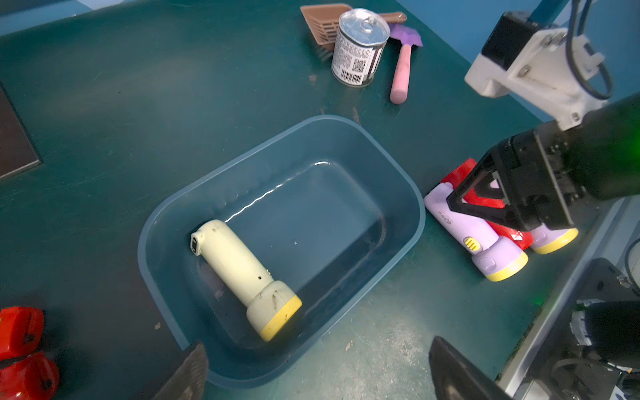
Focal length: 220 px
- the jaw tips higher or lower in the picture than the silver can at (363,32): lower
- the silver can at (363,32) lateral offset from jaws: right 67 millimetres
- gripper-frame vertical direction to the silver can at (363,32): up
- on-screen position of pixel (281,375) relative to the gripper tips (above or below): below
